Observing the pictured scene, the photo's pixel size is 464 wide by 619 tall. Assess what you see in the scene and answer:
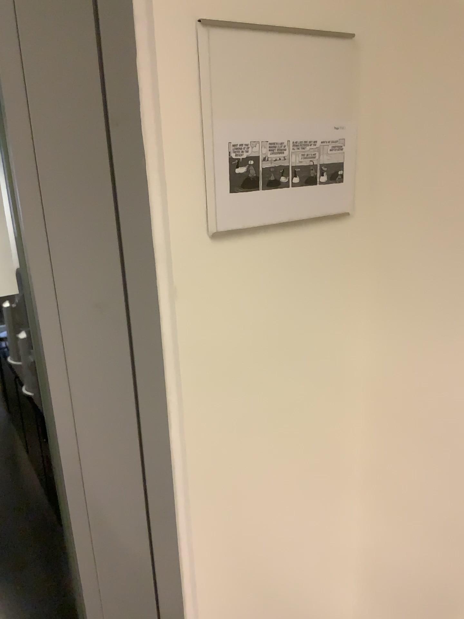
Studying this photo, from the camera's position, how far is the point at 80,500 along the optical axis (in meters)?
0.60

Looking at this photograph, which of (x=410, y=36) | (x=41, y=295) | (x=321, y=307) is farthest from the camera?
(x=321, y=307)

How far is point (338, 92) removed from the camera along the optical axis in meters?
0.63

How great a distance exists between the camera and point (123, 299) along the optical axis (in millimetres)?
566

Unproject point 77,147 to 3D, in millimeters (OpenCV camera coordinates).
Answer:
(-149, -150, 502)

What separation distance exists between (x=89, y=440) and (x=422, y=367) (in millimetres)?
427

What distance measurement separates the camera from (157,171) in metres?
0.53

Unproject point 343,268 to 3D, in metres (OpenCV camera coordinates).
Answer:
(0.15, -0.05, 0.71)

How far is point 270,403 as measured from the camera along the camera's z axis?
70 cm

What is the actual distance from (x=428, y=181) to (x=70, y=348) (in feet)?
1.49

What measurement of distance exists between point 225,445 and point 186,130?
388mm

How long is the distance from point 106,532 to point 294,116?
0.54m

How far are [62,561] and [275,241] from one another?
1.99m

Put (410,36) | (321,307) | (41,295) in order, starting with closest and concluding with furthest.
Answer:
(41,295), (410,36), (321,307)

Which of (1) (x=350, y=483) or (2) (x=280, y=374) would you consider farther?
(1) (x=350, y=483)

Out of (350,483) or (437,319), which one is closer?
(437,319)

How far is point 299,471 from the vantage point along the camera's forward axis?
76cm

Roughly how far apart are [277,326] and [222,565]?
0.35m

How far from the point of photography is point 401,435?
73 cm

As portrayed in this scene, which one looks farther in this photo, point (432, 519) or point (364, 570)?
point (364, 570)

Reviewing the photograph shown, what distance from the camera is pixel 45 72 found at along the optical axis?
1.54 ft

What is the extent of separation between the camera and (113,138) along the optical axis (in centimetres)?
52

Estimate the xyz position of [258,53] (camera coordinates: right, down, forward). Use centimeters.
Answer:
(3, -27, 56)
